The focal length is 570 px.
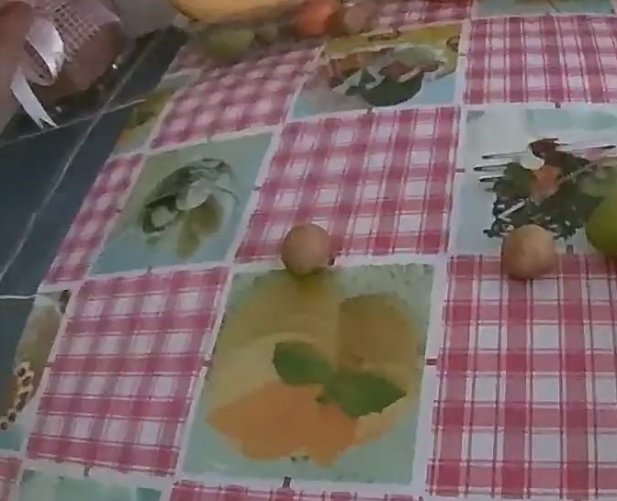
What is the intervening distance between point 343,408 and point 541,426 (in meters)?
0.085

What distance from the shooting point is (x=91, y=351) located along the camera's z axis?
0.320 meters

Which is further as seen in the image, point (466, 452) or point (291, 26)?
point (291, 26)

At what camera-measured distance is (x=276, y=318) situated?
0.283 meters

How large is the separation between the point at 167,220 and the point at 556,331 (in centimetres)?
25.3

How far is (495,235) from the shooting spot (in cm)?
27.1

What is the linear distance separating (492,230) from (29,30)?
402mm

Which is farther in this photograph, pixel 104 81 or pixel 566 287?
pixel 104 81

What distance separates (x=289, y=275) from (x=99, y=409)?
128 millimetres

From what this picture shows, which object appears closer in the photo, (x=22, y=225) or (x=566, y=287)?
(x=566, y=287)

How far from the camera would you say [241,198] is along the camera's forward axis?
0.354 m

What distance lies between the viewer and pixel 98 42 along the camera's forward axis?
0.550 meters

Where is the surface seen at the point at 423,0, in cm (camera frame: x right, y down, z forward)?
(8.8, -22.8, 46.6)

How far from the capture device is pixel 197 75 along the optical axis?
493 mm

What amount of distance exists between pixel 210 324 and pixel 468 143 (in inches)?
6.98

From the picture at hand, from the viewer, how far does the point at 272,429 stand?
24.4 cm

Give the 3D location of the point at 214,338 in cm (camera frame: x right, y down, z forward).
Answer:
(-5.0, 4.4, 29.0)

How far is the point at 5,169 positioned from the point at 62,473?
39.5 cm

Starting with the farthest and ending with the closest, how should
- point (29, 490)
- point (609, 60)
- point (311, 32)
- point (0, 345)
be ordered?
point (311, 32)
point (0, 345)
point (609, 60)
point (29, 490)

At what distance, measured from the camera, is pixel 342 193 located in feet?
1.069

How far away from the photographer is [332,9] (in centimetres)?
44.4

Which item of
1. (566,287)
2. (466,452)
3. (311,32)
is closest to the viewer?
(466,452)

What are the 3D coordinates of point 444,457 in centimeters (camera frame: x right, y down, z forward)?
(5.3, 8.2, 20.8)
